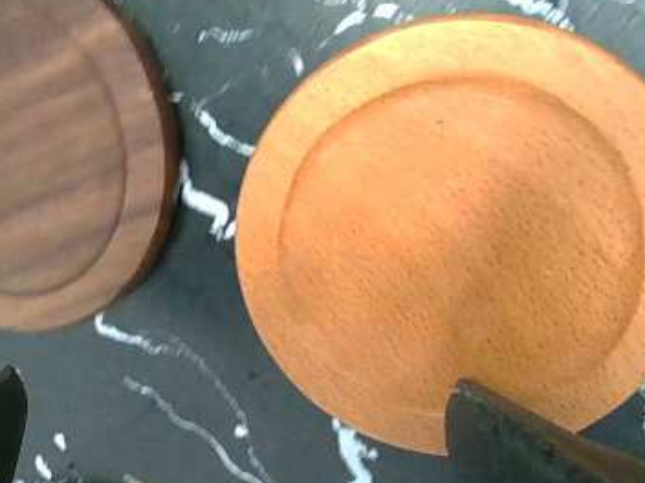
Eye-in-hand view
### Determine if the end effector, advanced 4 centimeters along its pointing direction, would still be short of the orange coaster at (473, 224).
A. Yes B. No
B. No

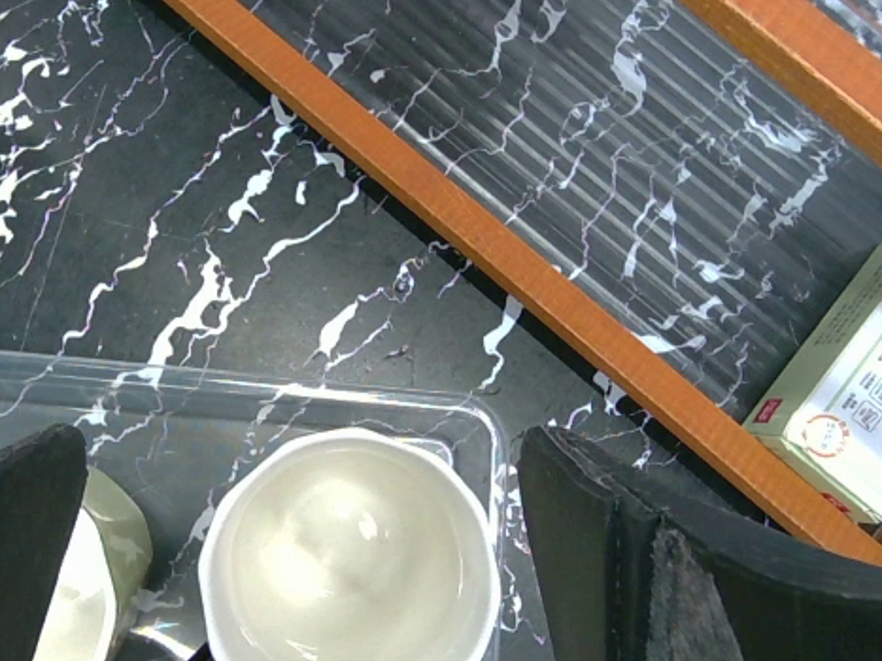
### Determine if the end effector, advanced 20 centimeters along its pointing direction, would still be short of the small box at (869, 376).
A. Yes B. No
B. No

